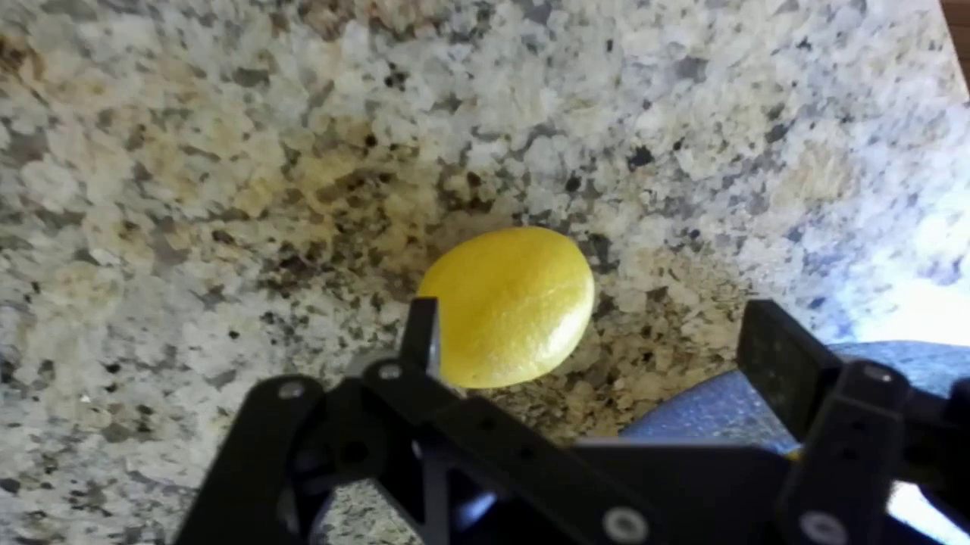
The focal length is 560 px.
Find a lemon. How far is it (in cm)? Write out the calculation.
Pixel: (510, 282)
Edge pixels: (490, 232), (531, 379)
Size in pixels = √((531 − 490)² + (379 − 232)²) = 153 px
Physical size ≈ 5.4 cm
Depth = focal length × physical size ÷ size in pixels = 560 × 5.4 ÷ 153 = 19.8 cm
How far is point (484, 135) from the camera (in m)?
0.206
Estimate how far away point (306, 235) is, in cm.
21.3
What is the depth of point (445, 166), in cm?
20.9
